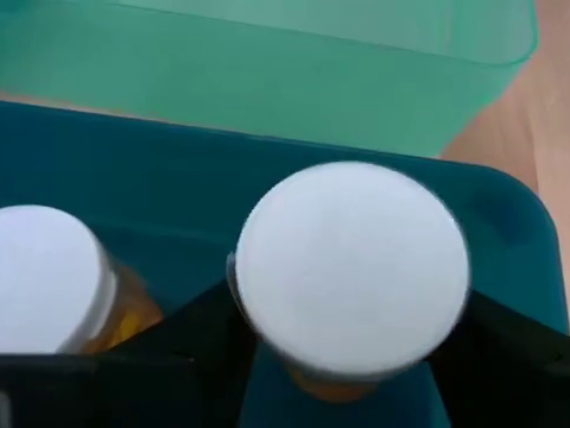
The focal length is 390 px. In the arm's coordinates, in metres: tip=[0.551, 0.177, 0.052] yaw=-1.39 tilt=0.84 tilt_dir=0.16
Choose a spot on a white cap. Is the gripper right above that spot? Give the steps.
White cap: at (349, 268)
Where the gripper would land: (340, 285)
Gap right in the image ~ -0.003 m
Gap up in the image ~ -0.011 m (measured in the arm's xy plane; from this camera angle, the point appears above the landing spot)
Image right, in the arm's axes = (cos(yaw), sin(yaw)) = (cos(-1.39), sin(-1.39)) = (0.180, -0.984)
Image up, in the arm's axes = (-sin(yaw), cos(yaw)) = (0.984, 0.180)
Move = gap right * image right + gap up * image up = -0.003 * (0.180, -0.984) + (-0.011) * (0.984, 0.180) = (-0.011, 0.001) m
Goal = tip + move = (0.551, 0.177) + (-0.011, 0.001) = (0.540, 0.178) m
Distance to move = sqrt((-0.011)**2 + 0.001**2) = 0.011 m
Lined up (within 0.02 m)? 0.011 < 0.02, so yes
